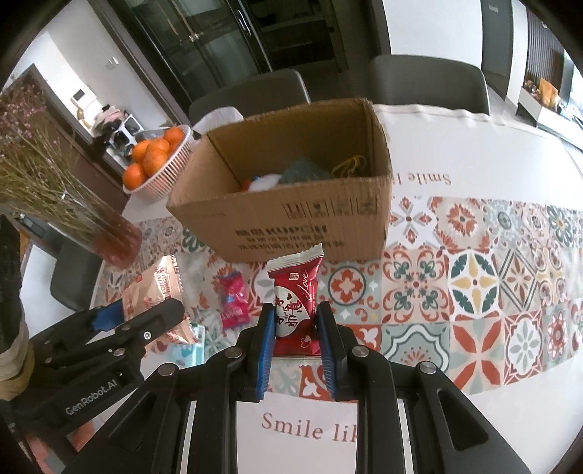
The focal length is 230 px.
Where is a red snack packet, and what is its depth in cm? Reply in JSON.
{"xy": [296, 302], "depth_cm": 11.1}
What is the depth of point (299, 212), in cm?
20.2
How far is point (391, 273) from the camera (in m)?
0.275
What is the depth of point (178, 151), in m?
0.457
